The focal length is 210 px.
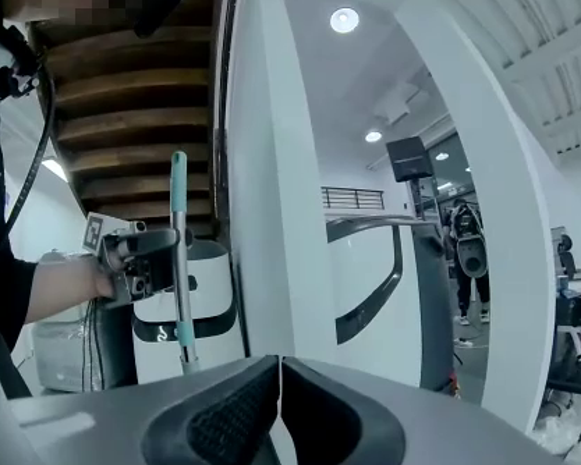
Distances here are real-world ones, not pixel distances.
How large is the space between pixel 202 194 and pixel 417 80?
5878 millimetres

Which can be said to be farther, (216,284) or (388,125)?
(388,125)

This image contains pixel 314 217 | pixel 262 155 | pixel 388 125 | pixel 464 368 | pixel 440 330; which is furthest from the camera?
pixel 388 125

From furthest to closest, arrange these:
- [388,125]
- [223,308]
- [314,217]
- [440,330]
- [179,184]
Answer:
1. [388,125]
2. [223,308]
3. [440,330]
4. [314,217]
5. [179,184]

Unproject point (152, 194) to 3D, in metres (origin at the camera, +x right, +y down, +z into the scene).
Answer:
(-1.178, -0.351, 1.610)

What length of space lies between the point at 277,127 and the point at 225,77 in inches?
59.09

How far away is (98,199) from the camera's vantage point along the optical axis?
4.781ft

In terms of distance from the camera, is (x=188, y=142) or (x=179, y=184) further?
(x=188, y=142)

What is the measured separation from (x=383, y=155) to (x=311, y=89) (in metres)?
3.507

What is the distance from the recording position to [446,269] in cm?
86.4

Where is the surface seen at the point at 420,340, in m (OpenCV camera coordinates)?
(0.527, 0.422, 0.708)

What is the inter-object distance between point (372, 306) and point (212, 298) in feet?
2.404

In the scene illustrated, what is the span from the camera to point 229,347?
0.942 meters

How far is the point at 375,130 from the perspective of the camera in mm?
6398

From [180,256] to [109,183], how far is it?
1.854m

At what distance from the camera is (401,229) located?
806 millimetres

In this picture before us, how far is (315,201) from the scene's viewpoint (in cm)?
44.0

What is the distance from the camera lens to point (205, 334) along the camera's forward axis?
0.886 m

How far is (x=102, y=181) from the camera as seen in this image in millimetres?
1408

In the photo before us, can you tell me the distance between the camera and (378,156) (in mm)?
6977

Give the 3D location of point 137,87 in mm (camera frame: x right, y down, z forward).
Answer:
(-950, -952, 1024)

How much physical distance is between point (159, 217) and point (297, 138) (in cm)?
180.6

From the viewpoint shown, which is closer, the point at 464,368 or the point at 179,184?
the point at 179,184
